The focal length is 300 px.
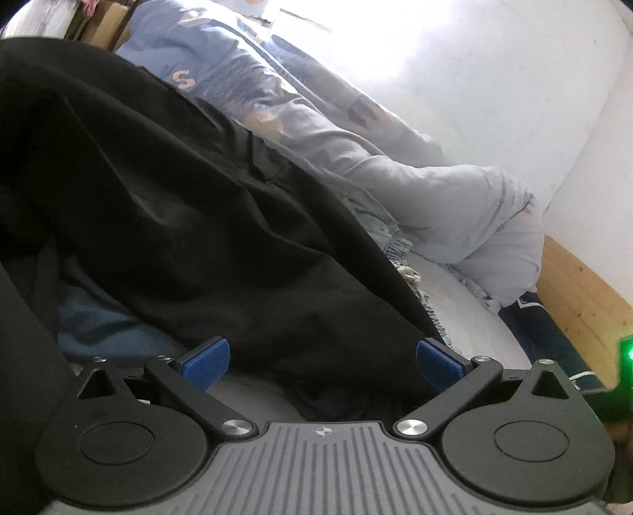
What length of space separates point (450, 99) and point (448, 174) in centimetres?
68.2

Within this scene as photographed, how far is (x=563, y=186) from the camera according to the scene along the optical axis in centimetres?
120.6

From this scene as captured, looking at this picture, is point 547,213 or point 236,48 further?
point 547,213

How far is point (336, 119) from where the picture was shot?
0.711 m

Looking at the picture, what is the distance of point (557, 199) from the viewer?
122.2 cm

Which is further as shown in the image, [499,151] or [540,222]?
[499,151]

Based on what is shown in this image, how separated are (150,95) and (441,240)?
28.72 inches

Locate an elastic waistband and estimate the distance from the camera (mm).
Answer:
(398, 250), 568 mm

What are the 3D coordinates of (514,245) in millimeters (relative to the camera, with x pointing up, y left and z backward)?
(89, -596, -803)

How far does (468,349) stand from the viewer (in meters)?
0.474

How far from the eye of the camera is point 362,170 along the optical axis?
1.912 ft

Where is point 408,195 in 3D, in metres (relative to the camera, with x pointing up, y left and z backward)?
(0.172, -0.180, -0.621)

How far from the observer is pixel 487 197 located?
2.418 ft

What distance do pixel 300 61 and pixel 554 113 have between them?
1321 mm

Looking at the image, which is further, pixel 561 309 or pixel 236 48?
pixel 561 309

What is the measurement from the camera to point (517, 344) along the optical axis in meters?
0.772

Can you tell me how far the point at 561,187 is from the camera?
121.6cm

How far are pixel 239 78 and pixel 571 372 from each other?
115.7 centimetres
